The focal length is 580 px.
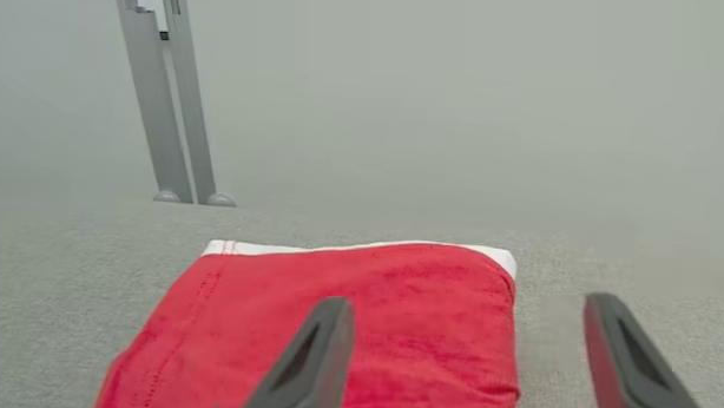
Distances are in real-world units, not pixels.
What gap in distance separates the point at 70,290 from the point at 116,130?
490 millimetres

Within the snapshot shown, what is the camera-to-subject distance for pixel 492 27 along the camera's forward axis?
673 mm

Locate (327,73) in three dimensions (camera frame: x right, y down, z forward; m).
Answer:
(-0.039, -0.155, 0.734)

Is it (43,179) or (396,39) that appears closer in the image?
(396,39)

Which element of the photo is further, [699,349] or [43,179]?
[43,179]

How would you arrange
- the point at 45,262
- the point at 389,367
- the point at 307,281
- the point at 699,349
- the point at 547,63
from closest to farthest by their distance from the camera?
the point at 389,367 < the point at 307,281 < the point at 699,349 < the point at 45,262 < the point at 547,63

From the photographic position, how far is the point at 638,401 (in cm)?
7.4

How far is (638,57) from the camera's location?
65.3cm

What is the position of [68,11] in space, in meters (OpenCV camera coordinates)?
(-0.342, -0.225, 0.759)

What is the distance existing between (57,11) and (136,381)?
0.664m

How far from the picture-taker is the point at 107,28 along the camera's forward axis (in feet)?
2.497

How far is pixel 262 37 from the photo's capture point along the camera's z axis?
73.2 cm

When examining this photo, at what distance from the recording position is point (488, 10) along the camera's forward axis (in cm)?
66.7

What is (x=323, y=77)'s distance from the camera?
2.416 ft

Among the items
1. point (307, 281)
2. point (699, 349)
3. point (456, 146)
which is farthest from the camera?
point (456, 146)

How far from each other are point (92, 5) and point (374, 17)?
1.096ft

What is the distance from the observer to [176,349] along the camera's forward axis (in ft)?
0.798

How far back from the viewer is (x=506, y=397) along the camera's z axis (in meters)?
0.230

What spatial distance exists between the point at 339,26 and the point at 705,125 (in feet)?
1.490

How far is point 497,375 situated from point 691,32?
0.573 metres

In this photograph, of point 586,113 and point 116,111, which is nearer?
point 586,113

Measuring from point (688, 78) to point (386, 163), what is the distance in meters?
0.379

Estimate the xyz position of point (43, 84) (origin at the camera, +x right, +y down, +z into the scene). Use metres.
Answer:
(-0.397, -0.148, 0.804)
